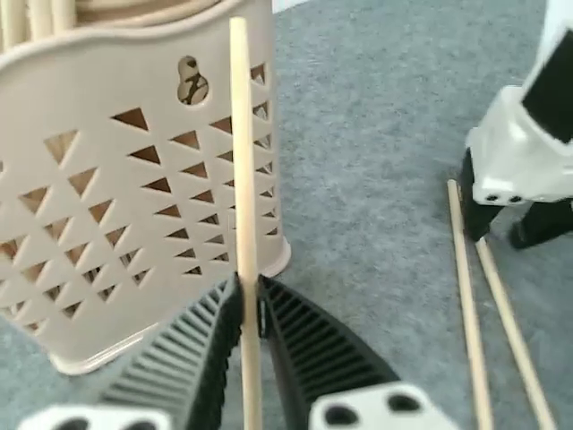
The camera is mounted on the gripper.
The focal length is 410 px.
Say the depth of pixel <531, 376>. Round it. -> 0.20 m
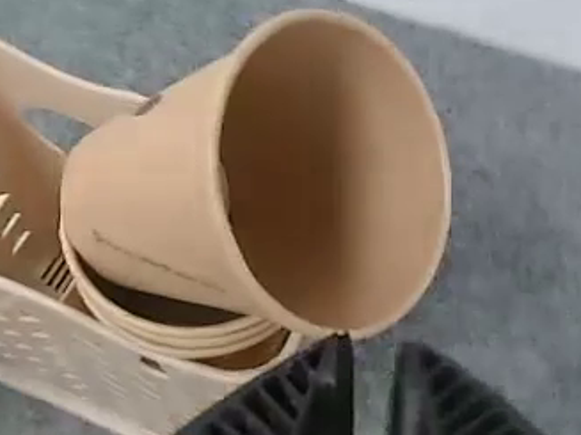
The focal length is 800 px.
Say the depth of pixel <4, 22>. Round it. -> 0.50 m
